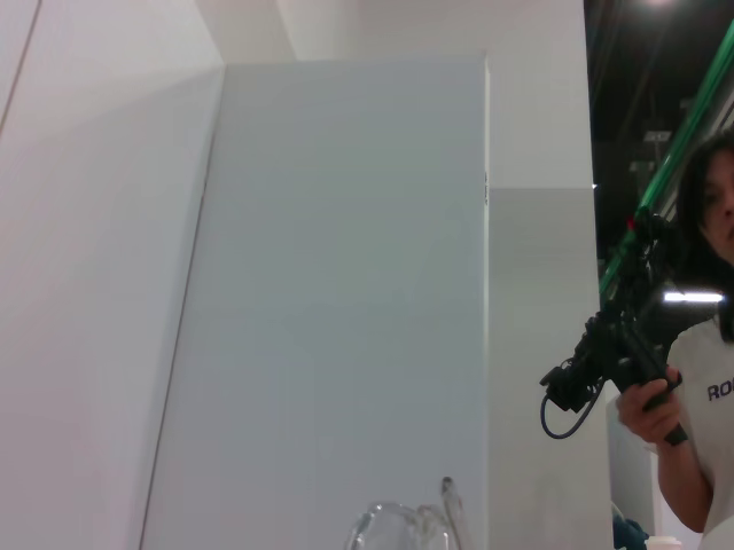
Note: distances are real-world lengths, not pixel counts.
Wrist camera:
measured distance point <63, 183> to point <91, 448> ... 27.4 centimeters
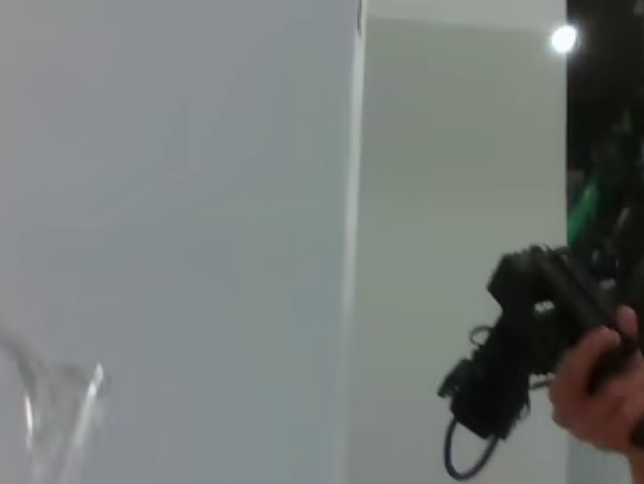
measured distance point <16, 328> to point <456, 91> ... 126.3 centimeters
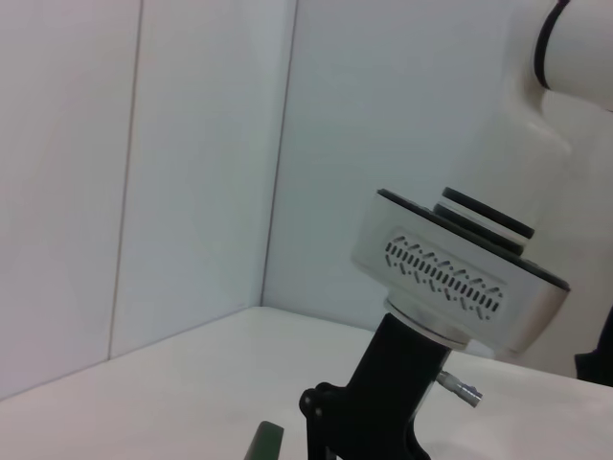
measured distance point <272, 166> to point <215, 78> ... 24.4 centimeters
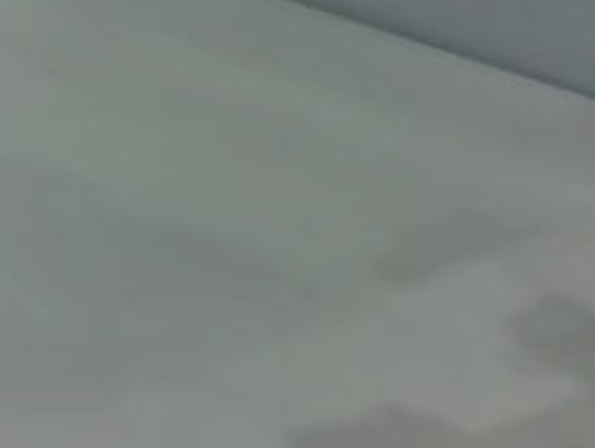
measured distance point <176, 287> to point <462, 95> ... 30.3 centimeters
